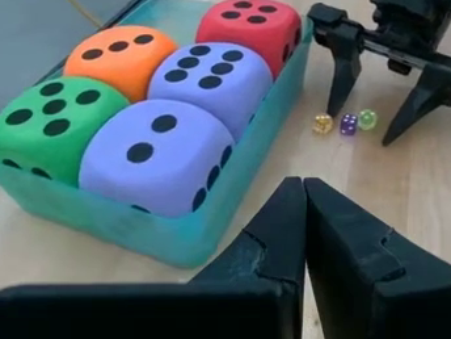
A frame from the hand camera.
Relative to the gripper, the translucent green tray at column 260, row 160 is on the left.
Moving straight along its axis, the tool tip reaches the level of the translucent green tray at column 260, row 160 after 0.22 meters.
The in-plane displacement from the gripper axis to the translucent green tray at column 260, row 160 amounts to 0.01 meters left and 0.10 meters down.
